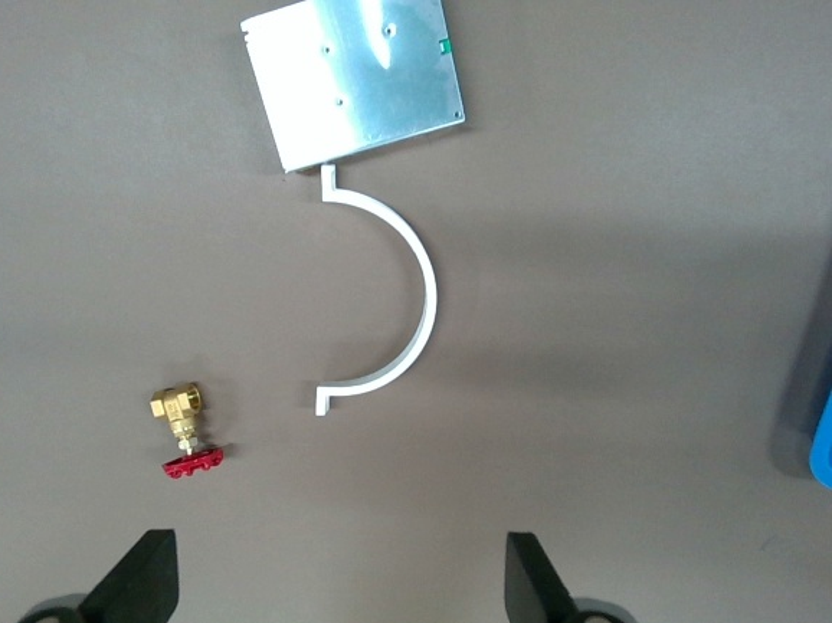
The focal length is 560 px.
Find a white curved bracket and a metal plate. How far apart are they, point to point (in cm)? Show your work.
White curved bracket: at (389, 373), depth ≈ 44.8 cm
Metal plate: at (357, 75), depth ≈ 37.2 cm
Gap in the image plane ≈ 20.4 cm
Depth gap = 44.8 − 37.2 = 7.6 cm
Straight-line distance = √(gap in the image plane² + depth gap²) = √(20.4² + 7.6²) = 21.8 cm
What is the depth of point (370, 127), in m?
0.380
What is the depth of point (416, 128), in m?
0.380
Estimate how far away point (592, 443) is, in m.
0.489
